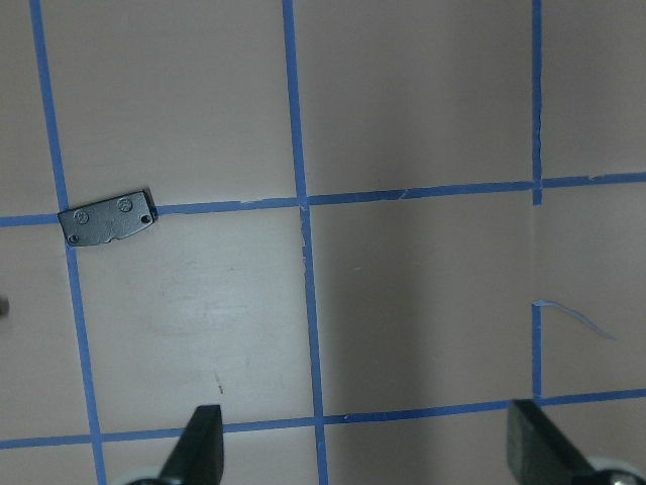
Let me know the depth of the spot at pixel (397, 263). Report lengths in cm.
=> 49.0 cm
the camera and the spot at pixel (23, 102) more than 100 cm apart?
=> no
How far does the spot at pixel (400, 456) lie from the point of view of this shot? Report lengths in cm.
=> 51.9 cm
How much distance separates the camera from the spot at pixel (389, 17)? Report lengths in cm.
=> 45.7 cm
What's the depth to the spot at pixel (105, 177)? Report lengths in cm.
=> 46.7 cm
Tell me how far into the scene the spot at pixel (158, 444) sits, measured from the camera. Report lengths in cm.
=> 50.7 cm
At what distance from the camera does the spot at pixel (183, 262) appear? Report lengths in cm.
=> 48.1 cm
I'm wondering how far the spot at pixel (23, 102) is from the spot at pixel (389, 17). Report lengths in cm.
=> 36.6 cm
